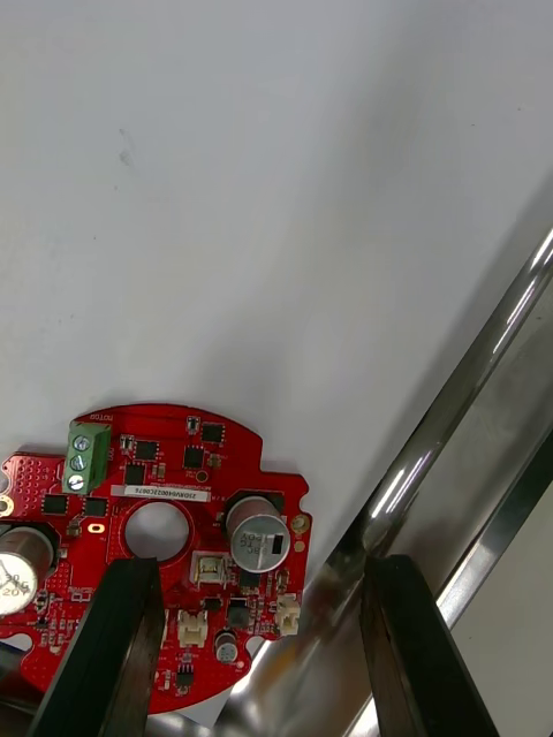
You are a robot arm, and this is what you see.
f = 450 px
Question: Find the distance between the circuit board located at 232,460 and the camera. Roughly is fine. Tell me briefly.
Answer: 13 centimetres or so.

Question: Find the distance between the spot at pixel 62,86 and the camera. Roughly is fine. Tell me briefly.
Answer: 11 centimetres or so.

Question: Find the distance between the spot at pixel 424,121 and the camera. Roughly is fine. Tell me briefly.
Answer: 13 centimetres or so.

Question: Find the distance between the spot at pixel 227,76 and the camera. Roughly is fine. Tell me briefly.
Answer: 12 centimetres or so.

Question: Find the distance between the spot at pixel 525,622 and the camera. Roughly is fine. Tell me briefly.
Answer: 17 centimetres or so.

